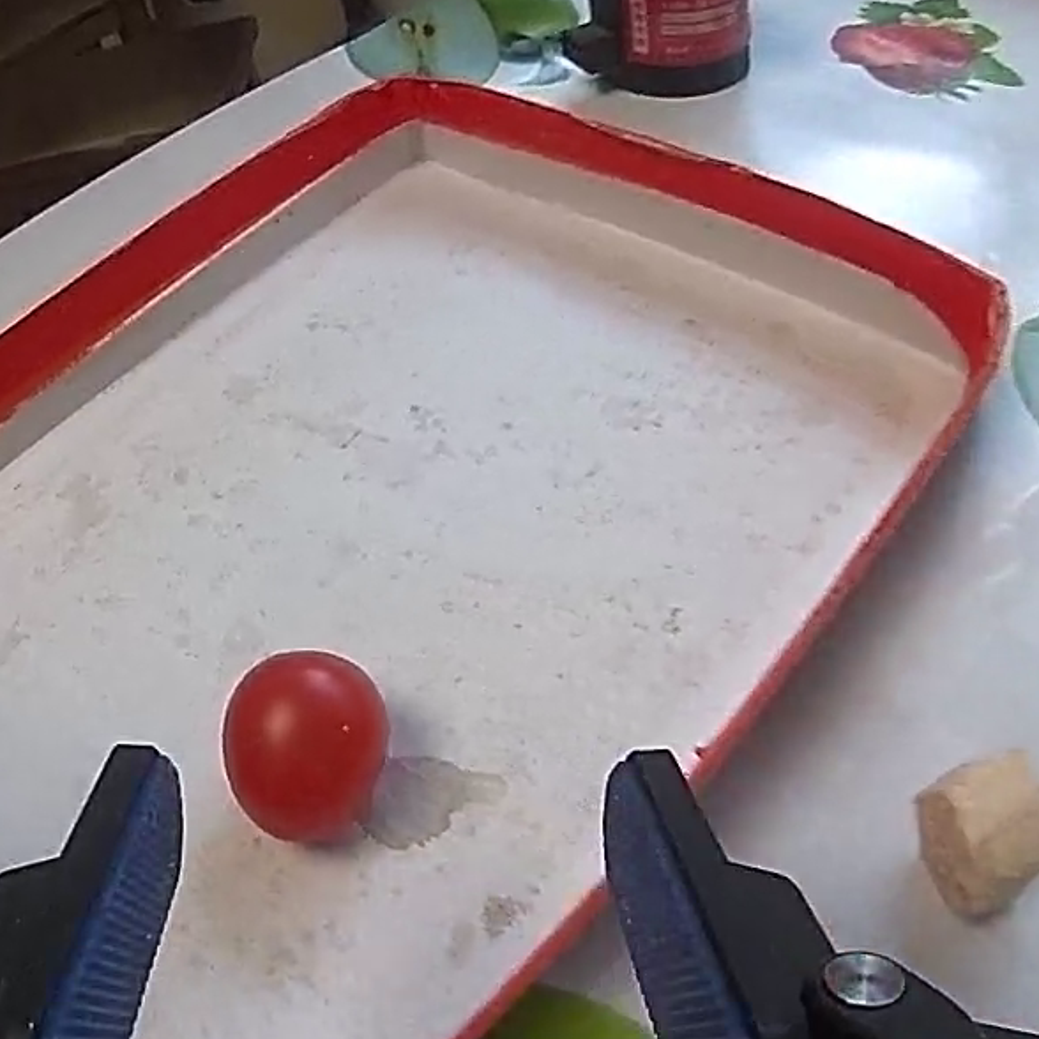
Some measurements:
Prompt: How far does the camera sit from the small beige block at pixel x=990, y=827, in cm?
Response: 14.9 centimeters

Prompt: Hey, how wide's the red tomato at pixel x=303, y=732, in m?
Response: 0.029 meters

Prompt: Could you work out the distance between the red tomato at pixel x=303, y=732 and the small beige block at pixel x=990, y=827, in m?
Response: 0.117 meters

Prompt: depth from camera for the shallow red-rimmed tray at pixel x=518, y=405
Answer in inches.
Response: 10.2 inches

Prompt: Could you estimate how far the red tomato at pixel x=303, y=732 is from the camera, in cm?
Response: 18.5 centimeters

